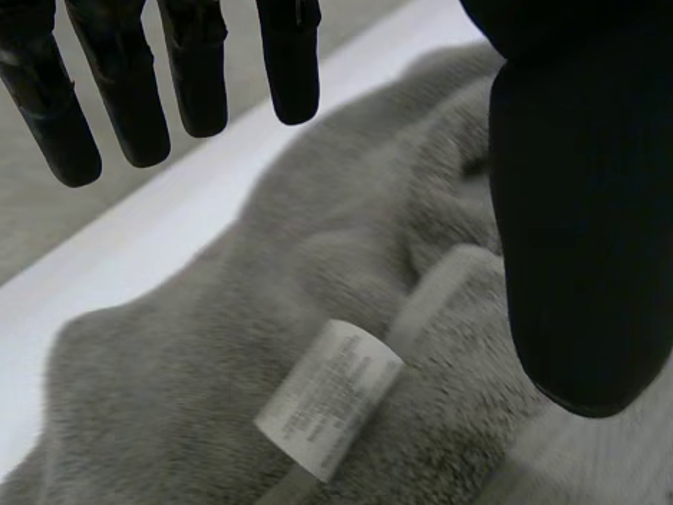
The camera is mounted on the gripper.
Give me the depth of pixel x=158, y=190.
I'd say 65.3 cm.
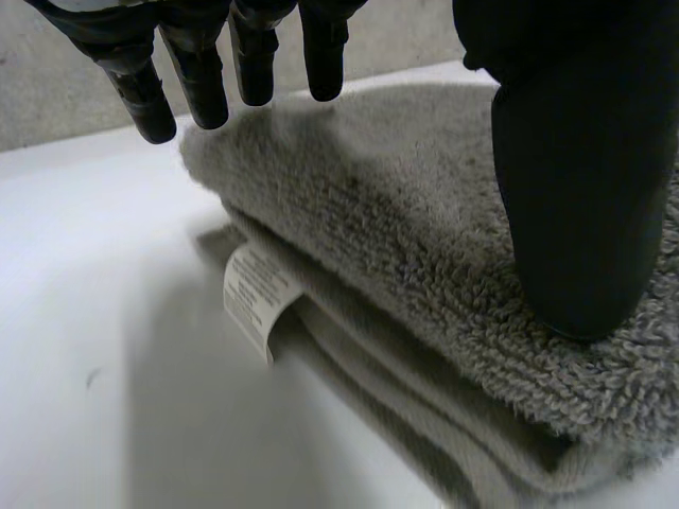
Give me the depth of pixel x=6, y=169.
I'd say 47.6 cm.
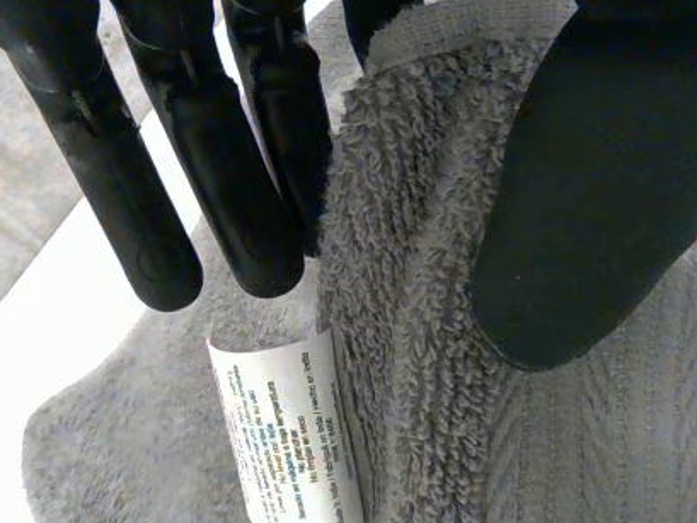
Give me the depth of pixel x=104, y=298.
I'd say 50.2 cm.
